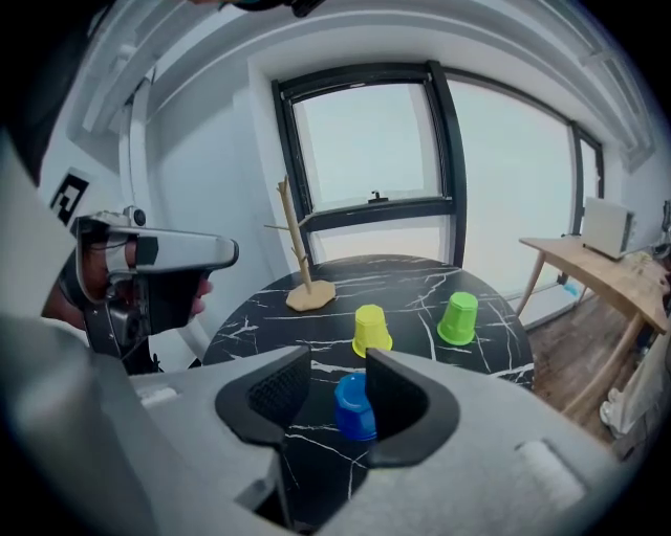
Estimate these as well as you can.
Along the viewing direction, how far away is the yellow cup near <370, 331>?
About 240 millimeters.

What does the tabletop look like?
It is a dark, rounded surface with white marble-like veins.

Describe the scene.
A gripper's open jaws face a dark marbled table holding blue, yellow and green cups and a wooden stand with branches. Another gripper is visible on the left, held by a hand. Behind the table are large dark-framed windows, with a wooden desk to the right.

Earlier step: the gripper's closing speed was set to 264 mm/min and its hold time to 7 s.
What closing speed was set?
264 mm/min

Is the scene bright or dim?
Bright

